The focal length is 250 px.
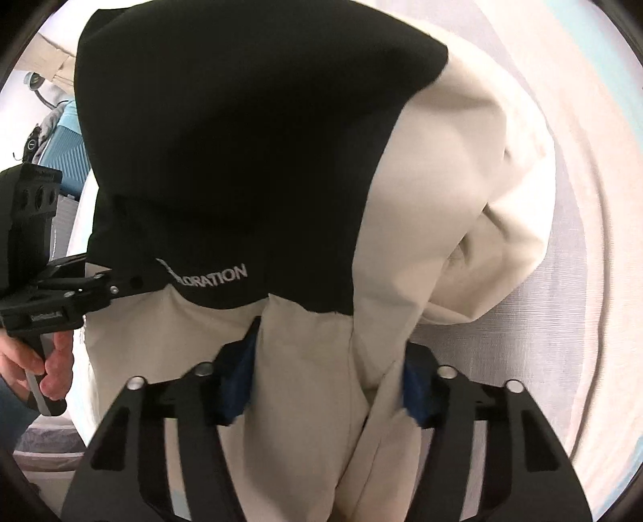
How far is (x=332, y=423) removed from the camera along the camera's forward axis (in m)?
0.088

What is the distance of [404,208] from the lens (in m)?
0.071

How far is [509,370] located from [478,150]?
118 mm

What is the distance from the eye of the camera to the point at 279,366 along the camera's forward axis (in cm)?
10.2

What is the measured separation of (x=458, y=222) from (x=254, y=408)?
114 mm

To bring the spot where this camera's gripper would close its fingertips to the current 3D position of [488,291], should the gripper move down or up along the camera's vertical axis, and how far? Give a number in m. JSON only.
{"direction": "up", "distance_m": 0.022}

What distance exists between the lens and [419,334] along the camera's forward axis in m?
0.125

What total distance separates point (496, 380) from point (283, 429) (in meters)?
0.114

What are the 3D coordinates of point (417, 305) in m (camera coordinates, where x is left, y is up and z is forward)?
(-0.032, -0.016, 0.084)

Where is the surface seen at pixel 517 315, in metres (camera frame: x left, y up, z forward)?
(-0.108, -0.030, 0.109)

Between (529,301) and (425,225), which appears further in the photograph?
(529,301)

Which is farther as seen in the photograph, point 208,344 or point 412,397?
point 208,344

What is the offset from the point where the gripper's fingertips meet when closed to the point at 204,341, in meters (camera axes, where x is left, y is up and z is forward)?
(0.075, -0.011, 0.001)

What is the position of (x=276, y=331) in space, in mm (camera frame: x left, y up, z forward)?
(24, -32, 111)

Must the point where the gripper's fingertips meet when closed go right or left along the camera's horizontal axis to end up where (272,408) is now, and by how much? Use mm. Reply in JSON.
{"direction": "left", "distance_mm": 25}

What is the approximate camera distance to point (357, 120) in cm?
5.9

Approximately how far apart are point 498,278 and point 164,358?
194 millimetres

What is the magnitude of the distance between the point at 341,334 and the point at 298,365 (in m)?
0.023

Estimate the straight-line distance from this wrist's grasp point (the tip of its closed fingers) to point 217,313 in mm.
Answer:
69

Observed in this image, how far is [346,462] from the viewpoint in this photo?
0.082 meters

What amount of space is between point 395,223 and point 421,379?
0.180ft

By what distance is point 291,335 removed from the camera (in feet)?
0.358

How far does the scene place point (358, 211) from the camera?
0.076 m

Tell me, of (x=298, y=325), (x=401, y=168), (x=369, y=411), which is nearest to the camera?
(x=401, y=168)

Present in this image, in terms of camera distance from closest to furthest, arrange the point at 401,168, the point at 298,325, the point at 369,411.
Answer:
the point at 401,168 < the point at 369,411 < the point at 298,325

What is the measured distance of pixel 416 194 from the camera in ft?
0.225
